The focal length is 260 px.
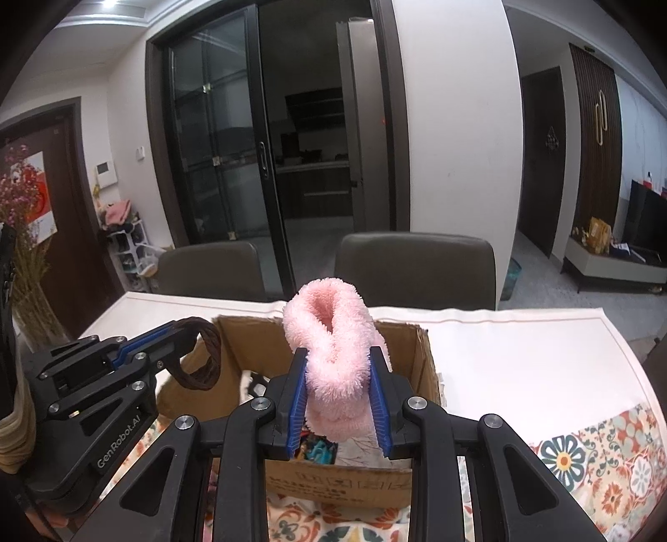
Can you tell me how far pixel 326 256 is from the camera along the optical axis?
2479mm

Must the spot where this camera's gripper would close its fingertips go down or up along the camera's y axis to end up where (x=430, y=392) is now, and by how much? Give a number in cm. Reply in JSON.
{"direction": "down", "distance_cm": 4.6}

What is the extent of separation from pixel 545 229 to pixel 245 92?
9.972ft

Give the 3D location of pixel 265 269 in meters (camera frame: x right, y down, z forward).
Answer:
(-0.490, -0.119, 1.712)

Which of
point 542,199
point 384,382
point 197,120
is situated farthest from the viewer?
point 542,199

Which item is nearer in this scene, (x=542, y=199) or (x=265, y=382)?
(x=265, y=382)

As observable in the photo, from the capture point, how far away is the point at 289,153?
313.8 centimetres

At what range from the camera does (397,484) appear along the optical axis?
0.426 ft

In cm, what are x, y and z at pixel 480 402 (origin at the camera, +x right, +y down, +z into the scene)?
(20.3, 16.3, 29.8)

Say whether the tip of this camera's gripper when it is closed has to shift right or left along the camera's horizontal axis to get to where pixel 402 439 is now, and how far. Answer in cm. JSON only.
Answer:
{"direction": "right", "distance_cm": 1.8}

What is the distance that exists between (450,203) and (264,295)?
0.99 meters

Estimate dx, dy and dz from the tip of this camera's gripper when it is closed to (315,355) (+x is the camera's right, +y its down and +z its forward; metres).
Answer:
(-0.011, -0.006, -0.018)

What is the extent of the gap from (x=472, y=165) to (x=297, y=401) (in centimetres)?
127.5

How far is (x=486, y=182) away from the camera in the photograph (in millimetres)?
1014

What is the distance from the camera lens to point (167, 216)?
4.726 feet

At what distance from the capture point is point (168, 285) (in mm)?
645

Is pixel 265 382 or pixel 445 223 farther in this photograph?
pixel 445 223

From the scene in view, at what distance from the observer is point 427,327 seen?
1.471 ft

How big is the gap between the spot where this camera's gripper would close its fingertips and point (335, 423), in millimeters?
34

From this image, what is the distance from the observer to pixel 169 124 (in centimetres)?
117.1

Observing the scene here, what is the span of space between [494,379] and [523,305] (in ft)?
5.32

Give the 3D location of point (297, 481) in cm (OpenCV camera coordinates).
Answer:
(-3.0, 14.9, 15.5)

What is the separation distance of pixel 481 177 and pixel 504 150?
0.20 m

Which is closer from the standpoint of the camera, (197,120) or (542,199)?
(197,120)

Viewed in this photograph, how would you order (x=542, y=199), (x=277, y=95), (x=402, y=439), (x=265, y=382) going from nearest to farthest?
(x=402, y=439) < (x=265, y=382) < (x=542, y=199) < (x=277, y=95)

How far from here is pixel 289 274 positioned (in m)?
1.65

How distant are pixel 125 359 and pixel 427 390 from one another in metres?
0.22
